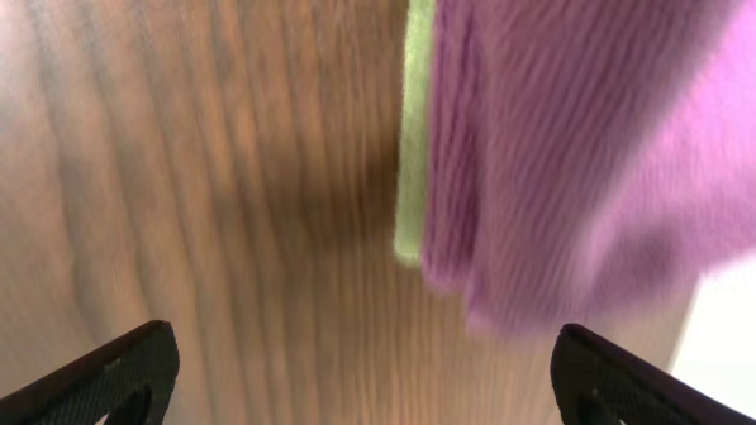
end effector lateral offset to the green strip located at 417,122: 21 mm to the right
forward reach from fingertips to the green strip located at 417,122: 71 mm
the green strip located at 417,122 vertical displacement from TCP boresight, wrist camera: 33 mm up
